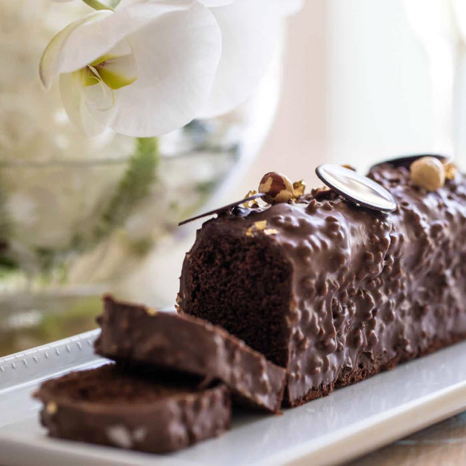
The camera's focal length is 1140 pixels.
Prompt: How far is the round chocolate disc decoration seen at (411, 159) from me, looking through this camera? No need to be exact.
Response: 0.55 m

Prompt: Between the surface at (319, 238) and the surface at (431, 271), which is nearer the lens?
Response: The surface at (319, 238)

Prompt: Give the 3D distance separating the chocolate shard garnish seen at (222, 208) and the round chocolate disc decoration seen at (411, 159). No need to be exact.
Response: 0.14 m

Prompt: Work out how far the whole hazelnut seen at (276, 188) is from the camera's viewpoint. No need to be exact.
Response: 0.46 m

